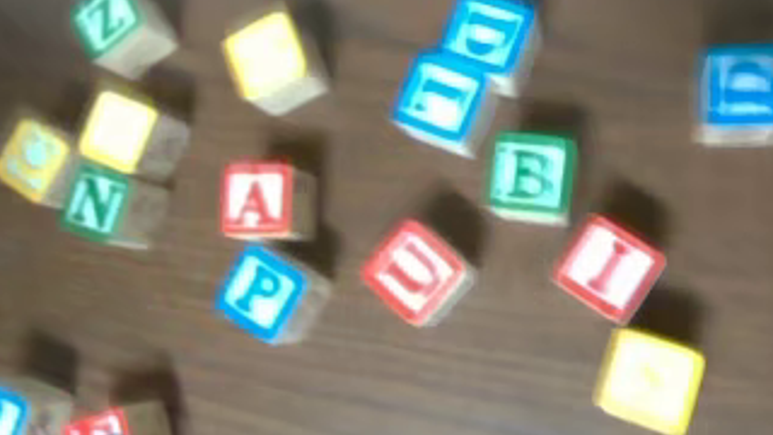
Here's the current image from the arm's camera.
Q1. the yellow cube at (x=653, y=370) broader than 0.6 in
Yes or no?
A1. yes

Q2. How much distance separates the camera from the blue-edged block at (x=750, y=95) in inches? Roughly is fine. Just the number.
A2. 11

Q3. What is the distance between the camera and the yellow cube at (x=653, y=370) in inches? Roughly is fine. Just the number.
A3. 11

